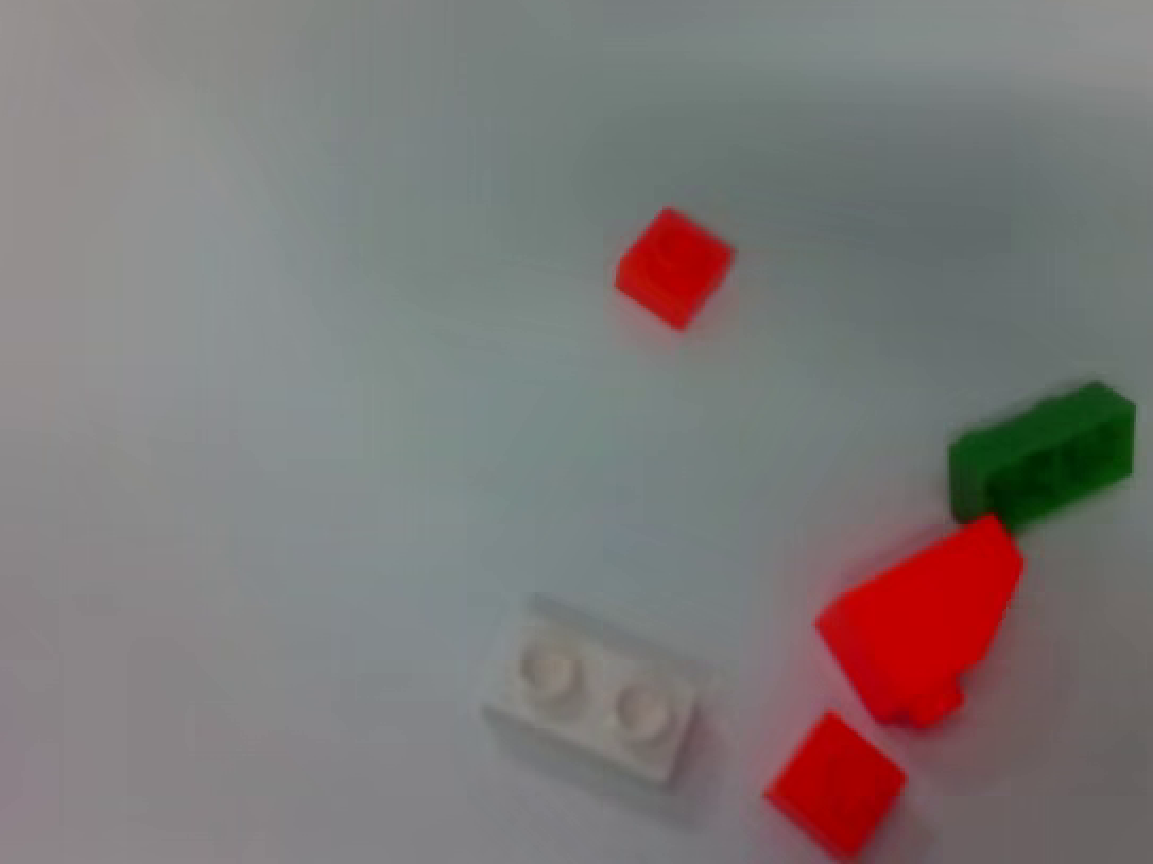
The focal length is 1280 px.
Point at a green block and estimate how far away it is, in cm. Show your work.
Position in the image: (1043, 451)
Opposite edges: (950, 499), (1134, 422)
Apparent size = sqrt((1134 - 950)^2 + (499 - 422)^2) = 199 px
Physical size ≈ 3.4 cm
Depth = focal length * physical size / apparent size = 1280 * 3.4 / 199 = 21.9 cm
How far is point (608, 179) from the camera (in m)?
0.248
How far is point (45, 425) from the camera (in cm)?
21.8
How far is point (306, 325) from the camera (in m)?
0.230
